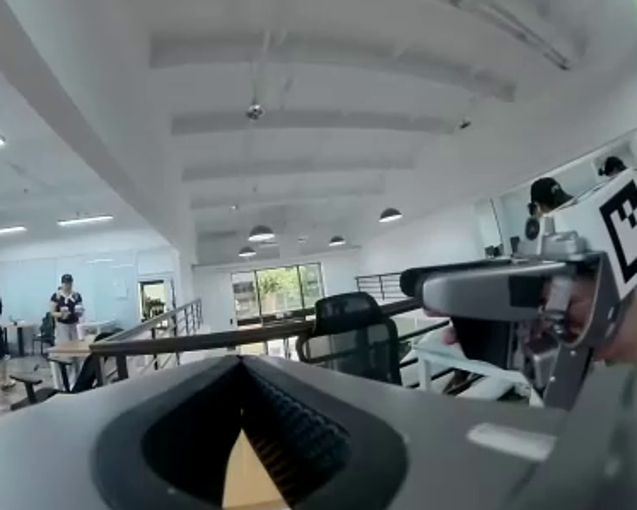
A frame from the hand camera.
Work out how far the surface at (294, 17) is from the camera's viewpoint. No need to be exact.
Roughly 2.05 m from the viewpoint.
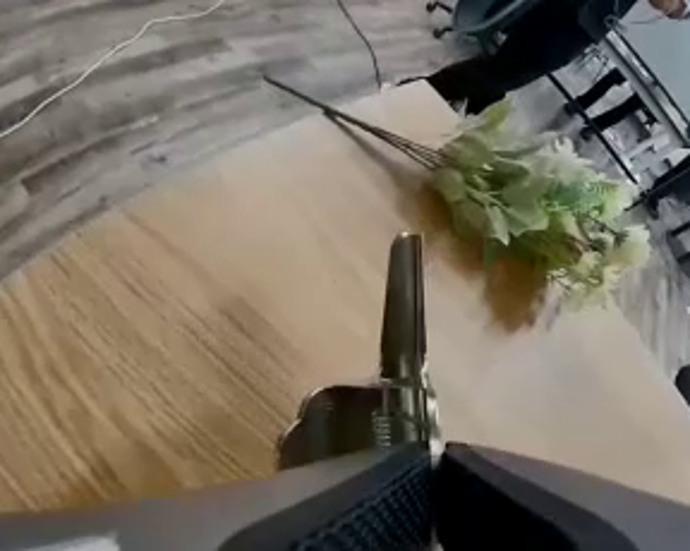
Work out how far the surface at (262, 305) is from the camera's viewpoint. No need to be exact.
Roughly 0.19 m from the viewpoint.
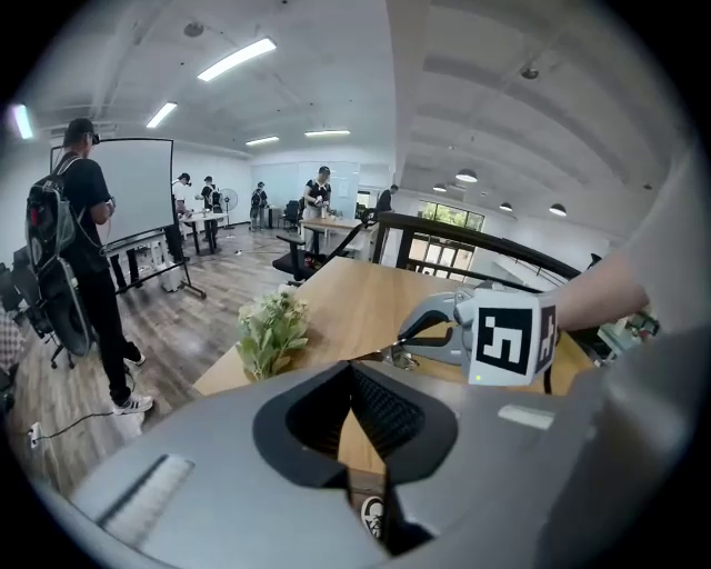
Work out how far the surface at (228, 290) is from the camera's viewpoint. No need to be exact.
Roughly 1.79 m from the viewpoint.
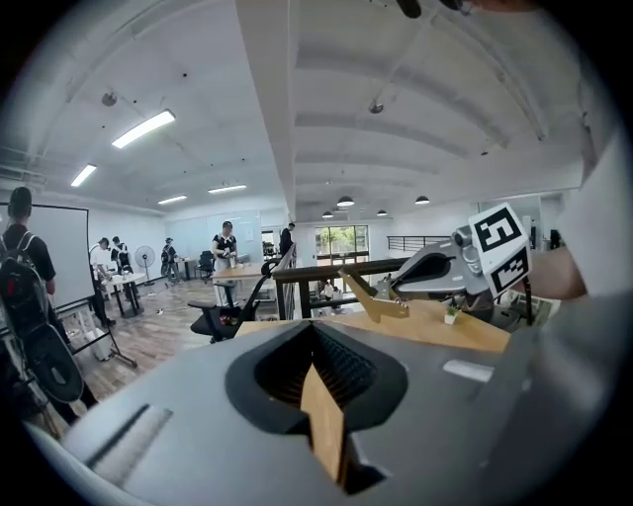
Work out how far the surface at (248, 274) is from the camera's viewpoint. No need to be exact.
Roughly 1.97 m from the viewpoint.
